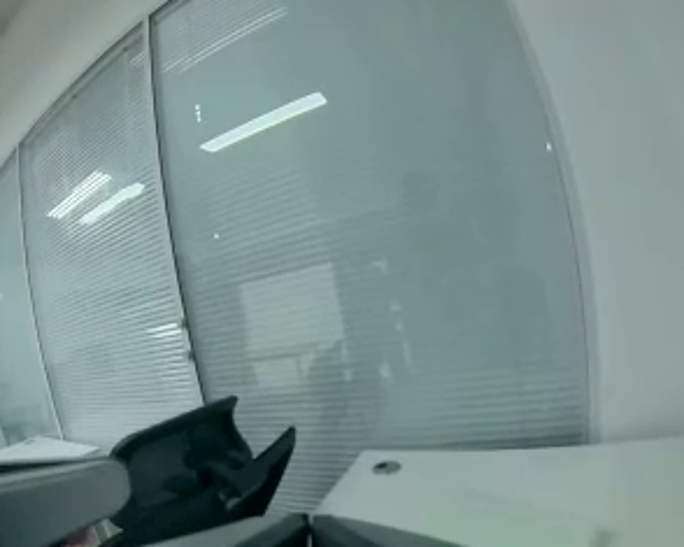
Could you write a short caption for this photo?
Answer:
A tilted, wide-angle view of an office corner with a glass partition, a dark chair and a white desk.
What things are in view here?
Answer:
There are tall glass panels with blinds, a black chair, a white desk with a round hole in its top, a plain pale wall, and parts of the gripper along the bottom edge.
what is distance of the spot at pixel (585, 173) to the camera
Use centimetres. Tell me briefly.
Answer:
The spot at pixel (585, 173) sits 69.4 cm from the camera.
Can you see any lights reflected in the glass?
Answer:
Yes, bright strips of light show up in the glass panels.
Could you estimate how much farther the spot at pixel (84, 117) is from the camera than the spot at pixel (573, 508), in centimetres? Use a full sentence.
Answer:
Subtracting the depth of the spot at pixel (573, 508) from that of the spot at pixel (84, 117) gives 81.8 cm.
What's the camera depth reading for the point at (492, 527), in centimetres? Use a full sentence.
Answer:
Along the camera's viewing axis, the point at (492, 527) is 44.5 cm out.
